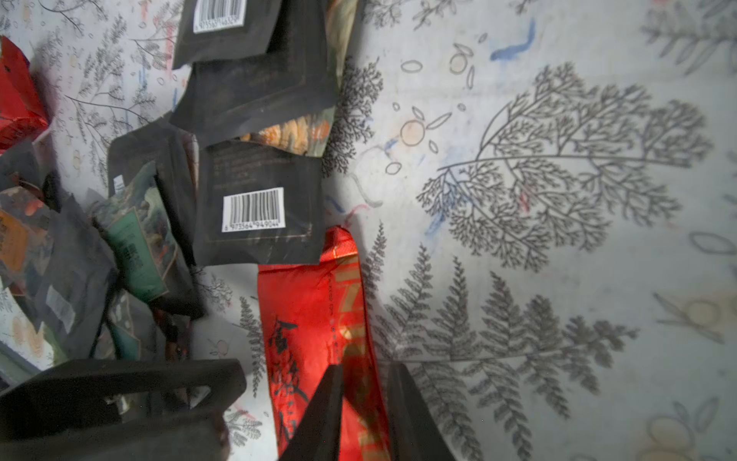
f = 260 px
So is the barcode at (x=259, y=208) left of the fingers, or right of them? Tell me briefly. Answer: The barcode at (x=259, y=208)? left.
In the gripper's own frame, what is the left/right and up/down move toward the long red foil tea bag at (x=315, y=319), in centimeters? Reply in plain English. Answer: Needs 2 cm left and 1 cm up to point at the long red foil tea bag at (x=315, y=319).
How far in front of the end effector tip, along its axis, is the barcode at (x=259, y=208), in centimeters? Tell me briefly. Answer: 4 cm along the approach axis.
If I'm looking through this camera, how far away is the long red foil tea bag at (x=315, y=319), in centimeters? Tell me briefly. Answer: Somewhere near 11 cm.
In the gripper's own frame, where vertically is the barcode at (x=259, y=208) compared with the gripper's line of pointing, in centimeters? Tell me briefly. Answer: Shift 4 cm up to line up.
